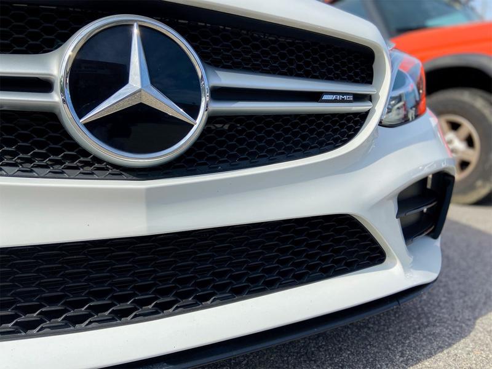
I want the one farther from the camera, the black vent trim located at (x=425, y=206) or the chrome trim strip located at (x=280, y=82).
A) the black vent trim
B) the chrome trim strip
A
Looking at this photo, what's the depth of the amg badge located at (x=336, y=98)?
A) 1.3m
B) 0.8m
A
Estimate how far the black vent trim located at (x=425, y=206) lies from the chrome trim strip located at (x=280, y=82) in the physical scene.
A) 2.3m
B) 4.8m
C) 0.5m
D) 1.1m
C
